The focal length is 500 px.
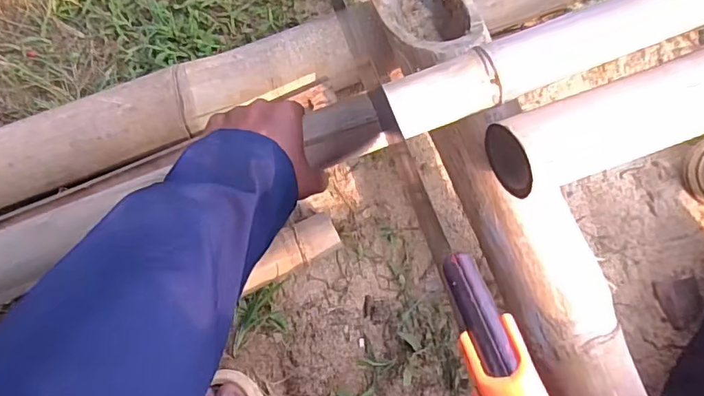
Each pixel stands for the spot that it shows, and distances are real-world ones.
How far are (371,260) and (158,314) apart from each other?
38.1 centimetres

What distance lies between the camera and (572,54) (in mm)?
440

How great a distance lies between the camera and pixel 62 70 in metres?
0.574

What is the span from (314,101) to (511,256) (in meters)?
0.259

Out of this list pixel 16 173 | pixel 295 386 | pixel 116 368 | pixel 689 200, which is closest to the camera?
pixel 116 368

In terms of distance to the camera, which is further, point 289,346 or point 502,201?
point 289,346

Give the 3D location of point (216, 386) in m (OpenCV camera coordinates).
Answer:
(-0.153, 0.210, 0.550)

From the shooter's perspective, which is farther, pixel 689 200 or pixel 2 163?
pixel 689 200

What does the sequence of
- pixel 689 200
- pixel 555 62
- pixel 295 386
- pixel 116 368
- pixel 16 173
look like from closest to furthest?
pixel 116 368, pixel 555 62, pixel 16 173, pixel 295 386, pixel 689 200

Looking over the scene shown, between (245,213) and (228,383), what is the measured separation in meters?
0.303

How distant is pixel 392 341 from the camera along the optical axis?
60.0 cm

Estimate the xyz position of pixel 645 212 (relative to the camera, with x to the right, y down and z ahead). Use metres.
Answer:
(0.348, 0.016, 0.645)

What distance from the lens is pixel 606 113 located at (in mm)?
455

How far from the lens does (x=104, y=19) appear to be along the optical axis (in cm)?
59.1

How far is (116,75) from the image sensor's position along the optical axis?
57.9 cm

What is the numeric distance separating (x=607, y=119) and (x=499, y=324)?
0.265m

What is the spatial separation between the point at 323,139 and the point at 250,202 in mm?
106

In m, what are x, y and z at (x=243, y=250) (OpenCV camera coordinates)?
(-0.076, 0.036, 0.341)

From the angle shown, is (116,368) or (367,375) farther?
(367,375)

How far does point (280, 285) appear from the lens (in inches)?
23.36

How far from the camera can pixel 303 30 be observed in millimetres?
550

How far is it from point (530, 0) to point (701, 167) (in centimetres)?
28.3

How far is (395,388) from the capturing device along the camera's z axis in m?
0.594
